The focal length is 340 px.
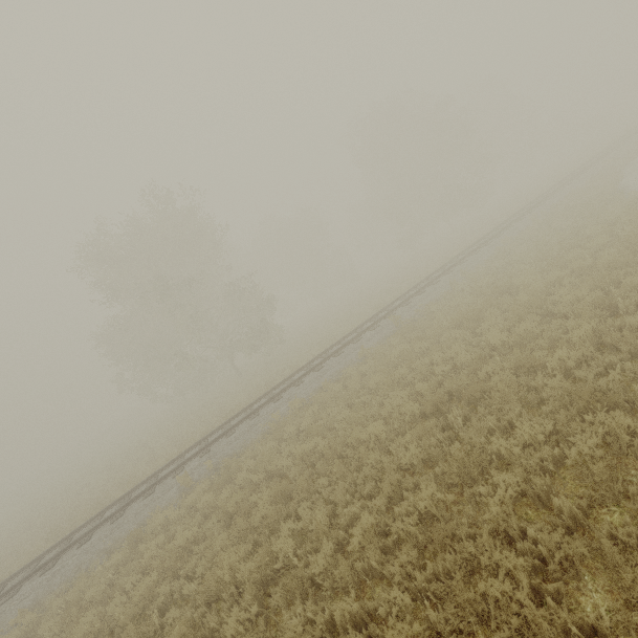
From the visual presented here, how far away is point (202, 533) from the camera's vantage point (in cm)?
879

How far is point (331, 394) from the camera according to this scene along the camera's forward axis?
42.7 ft

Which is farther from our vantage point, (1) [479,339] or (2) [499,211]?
(2) [499,211]

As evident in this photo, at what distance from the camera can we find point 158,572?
792 centimetres

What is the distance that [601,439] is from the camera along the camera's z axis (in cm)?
520

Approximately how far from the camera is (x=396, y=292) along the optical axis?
24859 mm

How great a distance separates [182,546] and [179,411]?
24753 millimetres

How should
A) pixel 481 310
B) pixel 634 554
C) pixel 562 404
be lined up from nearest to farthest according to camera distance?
pixel 634 554 < pixel 562 404 < pixel 481 310

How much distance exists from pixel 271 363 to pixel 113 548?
58.3ft

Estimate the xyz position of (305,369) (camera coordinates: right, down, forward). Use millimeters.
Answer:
(-722, 2620, 17343)

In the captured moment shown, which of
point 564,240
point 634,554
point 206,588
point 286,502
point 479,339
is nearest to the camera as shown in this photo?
point 634,554

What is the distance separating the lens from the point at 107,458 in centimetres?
2992

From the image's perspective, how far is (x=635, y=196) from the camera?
47.5 ft

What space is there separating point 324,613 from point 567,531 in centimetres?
354

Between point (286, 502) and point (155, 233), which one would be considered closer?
point (286, 502)

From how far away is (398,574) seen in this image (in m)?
4.56

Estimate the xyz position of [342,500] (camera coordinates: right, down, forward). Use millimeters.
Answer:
(462, 3689, 6790)

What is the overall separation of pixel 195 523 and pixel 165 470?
6.36 metres

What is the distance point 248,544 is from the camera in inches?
287

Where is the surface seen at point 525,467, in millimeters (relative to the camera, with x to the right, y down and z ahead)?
(3092, 2237, 5069)

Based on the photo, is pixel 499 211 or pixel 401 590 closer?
pixel 401 590

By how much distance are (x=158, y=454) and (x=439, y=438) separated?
64.0ft
